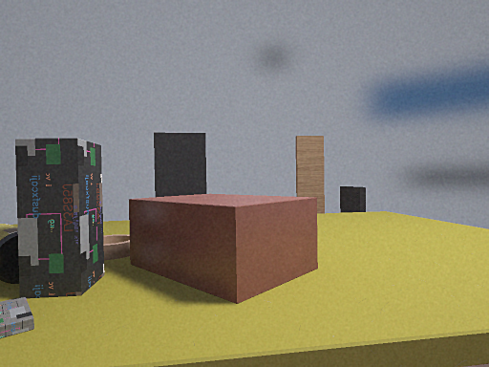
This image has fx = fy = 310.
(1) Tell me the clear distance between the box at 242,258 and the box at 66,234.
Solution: ~4.9 cm
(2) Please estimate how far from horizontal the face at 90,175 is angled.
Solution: ~90°
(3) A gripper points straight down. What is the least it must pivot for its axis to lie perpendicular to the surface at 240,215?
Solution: ~90°
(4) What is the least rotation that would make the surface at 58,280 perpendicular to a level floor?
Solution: ~0°
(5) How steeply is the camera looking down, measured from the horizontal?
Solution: ~1°
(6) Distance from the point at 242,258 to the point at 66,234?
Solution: ~19.7 cm
